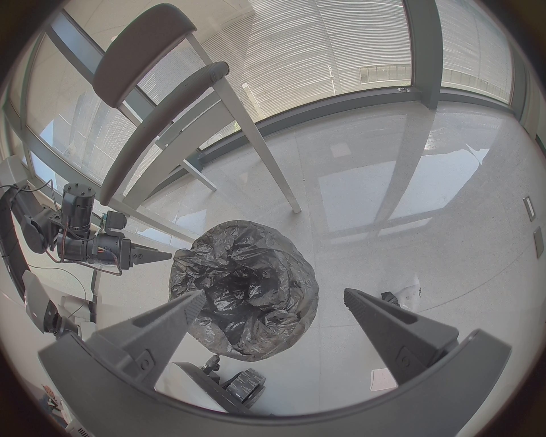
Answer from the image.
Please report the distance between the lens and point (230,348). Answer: 170 mm.
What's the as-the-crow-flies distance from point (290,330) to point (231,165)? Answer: 825 mm.
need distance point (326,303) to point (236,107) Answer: 476 mm.
